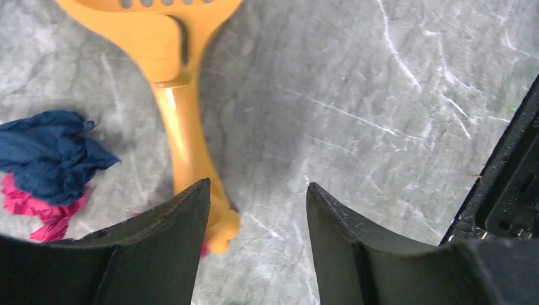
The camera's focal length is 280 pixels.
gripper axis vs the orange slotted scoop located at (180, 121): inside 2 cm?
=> no
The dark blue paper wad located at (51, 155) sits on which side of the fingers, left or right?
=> Left for the dark blue paper wad located at (51, 155).
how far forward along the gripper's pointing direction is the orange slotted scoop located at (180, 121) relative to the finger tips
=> Approximately 2.1 cm.
